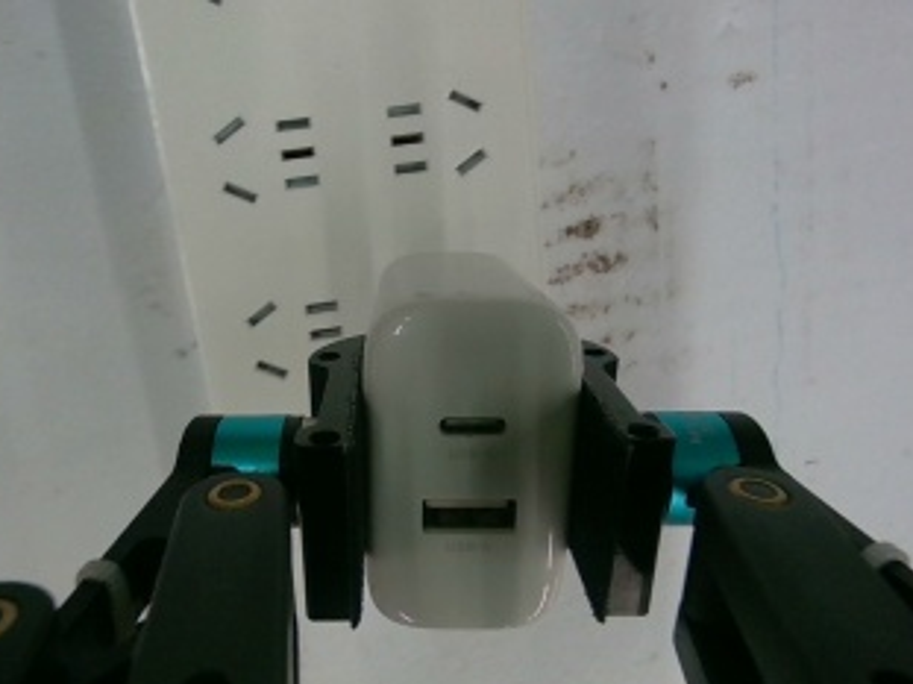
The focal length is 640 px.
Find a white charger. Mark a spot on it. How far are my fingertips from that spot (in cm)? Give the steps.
Where the fingertips would meet: pixel (440, 388), depth ≈ 11.2 cm
White charger: pixel (474, 441), depth ≈ 8.8 cm
Forward = object depth - fingertip depth = 8.8 - 11.2 = -2.4 cm
Right of the fingertips ≈ 0.3 cm
Down from the fingertips ≈ 0.6 cm
Total distance = sqrt(forward^2 + right^2 + down^2) = sqrt((-2.4)^2 + 0.3^2 + 0.6^2) = 2.5 cm
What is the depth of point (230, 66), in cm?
13.9
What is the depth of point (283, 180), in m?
0.145
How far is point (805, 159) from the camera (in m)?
0.186
